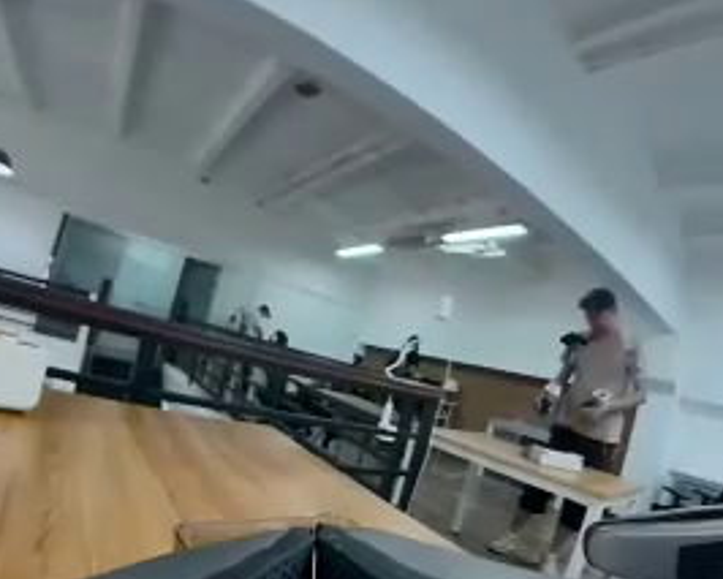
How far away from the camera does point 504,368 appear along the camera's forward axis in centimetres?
565.8

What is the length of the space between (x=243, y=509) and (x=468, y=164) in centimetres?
203.3

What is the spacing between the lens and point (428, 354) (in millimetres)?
6292

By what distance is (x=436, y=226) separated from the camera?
5797 mm

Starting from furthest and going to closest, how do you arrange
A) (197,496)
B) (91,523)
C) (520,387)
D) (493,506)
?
(520,387) > (493,506) > (197,496) > (91,523)

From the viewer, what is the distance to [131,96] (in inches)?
185.26

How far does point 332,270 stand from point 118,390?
17.239 ft

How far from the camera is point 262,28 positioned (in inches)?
57.80

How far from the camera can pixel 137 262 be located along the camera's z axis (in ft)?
19.86

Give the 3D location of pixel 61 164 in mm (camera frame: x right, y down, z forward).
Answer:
(-4386, -1972, 5087)

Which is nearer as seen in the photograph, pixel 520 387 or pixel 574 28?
pixel 574 28

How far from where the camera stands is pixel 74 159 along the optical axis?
5193mm

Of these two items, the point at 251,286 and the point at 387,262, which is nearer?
the point at 251,286

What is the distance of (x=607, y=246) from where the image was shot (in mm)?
2909

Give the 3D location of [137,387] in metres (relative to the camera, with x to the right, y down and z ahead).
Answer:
(-0.695, 0.301, 1.140)

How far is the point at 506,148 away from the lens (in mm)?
2178

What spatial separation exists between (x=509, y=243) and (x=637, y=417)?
2663 millimetres

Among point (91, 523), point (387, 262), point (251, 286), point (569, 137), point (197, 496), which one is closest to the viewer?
point (91, 523)

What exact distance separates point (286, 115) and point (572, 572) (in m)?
4.89

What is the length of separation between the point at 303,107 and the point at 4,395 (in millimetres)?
4479

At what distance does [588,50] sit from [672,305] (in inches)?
109.92

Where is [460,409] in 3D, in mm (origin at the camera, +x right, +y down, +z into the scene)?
(1511, 1770, 6006)
